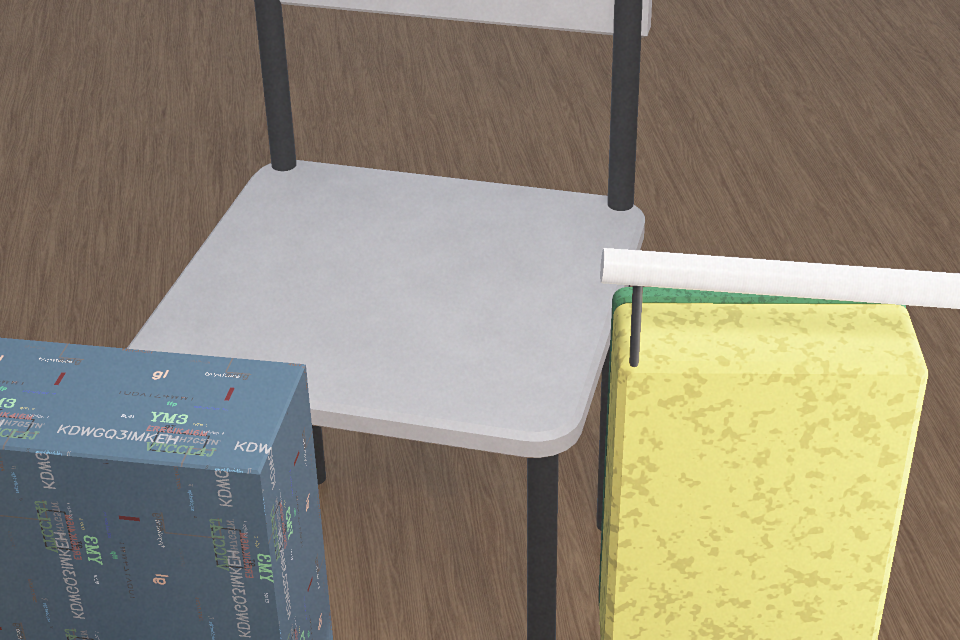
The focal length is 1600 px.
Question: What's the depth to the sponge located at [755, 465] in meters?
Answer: Somewhere near 0.38 m.

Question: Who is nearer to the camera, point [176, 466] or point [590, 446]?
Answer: Point [176, 466], it seems.

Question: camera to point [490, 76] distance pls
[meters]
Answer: It's about 2.97 m away.

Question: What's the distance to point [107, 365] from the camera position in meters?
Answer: The camera is 0.49 m from point [107, 365].

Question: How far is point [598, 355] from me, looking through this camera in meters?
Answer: 1.49 m from the camera.

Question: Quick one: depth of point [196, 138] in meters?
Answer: It's about 2.79 m away.

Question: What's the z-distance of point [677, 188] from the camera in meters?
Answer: Roughly 2.63 m.

